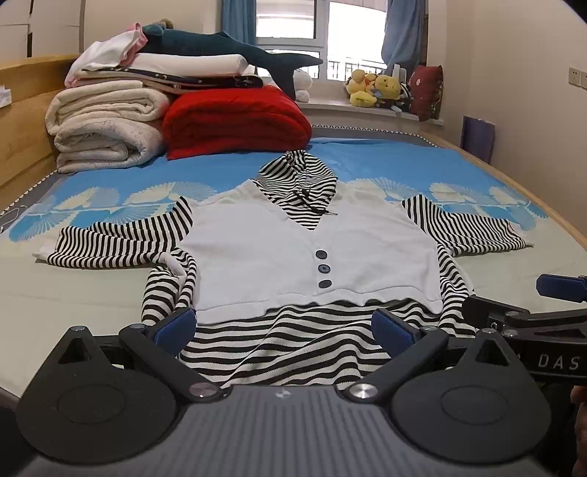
In this image, the depth of the surface at (268, 118) is roughly 94 centimetres.
From the lens, the surface at (125, 251) is about 47 centimetres away.
Seen from the camera, the surface at (252, 360) lies at a depth of 29 centimetres.
The surface at (316, 169) has a depth from the camera of 80 centimetres.
In camera coordinates, the surface at (385, 98) has a depth of 148 centimetres.
The distance from the camera to the surface at (143, 358) is 7 centimetres.
The z-distance from the camera to the surface at (353, 125) is 149 centimetres.
